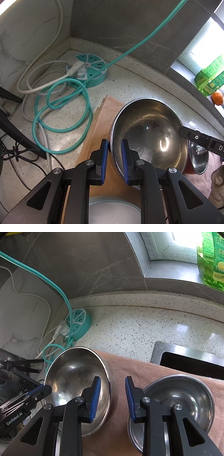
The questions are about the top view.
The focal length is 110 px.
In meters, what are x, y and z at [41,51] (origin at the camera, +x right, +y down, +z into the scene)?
(-0.191, -0.164, 0.203)

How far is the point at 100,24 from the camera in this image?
0.233 metres

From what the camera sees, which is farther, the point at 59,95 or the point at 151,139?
the point at 59,95

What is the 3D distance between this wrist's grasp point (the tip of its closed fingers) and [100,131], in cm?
6.1

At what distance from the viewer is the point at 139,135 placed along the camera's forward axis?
168 millimetres

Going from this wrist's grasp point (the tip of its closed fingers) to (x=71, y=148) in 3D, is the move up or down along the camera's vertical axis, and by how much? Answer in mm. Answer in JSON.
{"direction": "down", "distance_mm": 32}

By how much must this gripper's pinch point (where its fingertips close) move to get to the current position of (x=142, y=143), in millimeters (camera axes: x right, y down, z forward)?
(48, 15, 36)

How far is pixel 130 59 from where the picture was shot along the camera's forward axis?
0.300 metres

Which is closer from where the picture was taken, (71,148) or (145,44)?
(71,148)

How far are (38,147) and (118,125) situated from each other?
15.0 cm

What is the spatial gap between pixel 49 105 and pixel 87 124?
89 mm

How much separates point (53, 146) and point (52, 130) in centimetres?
3.3

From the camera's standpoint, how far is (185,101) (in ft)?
1.144

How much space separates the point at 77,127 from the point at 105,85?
0.445ft

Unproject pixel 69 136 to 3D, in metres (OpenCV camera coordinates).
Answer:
(-0.089, 0.050, 0.204)

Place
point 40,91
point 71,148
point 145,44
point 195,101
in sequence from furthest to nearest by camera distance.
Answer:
1. point 195,101
2. point 145,44
3. point 40,91
4. point 71,148

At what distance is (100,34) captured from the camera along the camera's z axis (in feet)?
0.862

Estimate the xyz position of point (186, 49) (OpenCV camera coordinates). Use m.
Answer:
(0.290, -0.249, 0.287)

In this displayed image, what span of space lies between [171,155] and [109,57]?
32.4 centimetres

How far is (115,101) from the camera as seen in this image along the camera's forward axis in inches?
8.73

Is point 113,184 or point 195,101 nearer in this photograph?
point 113,184

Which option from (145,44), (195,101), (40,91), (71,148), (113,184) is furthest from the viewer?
(195,101)

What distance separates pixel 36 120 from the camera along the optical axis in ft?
0.555

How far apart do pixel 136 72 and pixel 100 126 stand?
0.236m

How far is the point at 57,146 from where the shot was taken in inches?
7.40

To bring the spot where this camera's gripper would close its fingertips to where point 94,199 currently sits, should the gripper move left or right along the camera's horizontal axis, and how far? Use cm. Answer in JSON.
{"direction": "left", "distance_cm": 2.6}

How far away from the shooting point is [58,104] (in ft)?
0.702
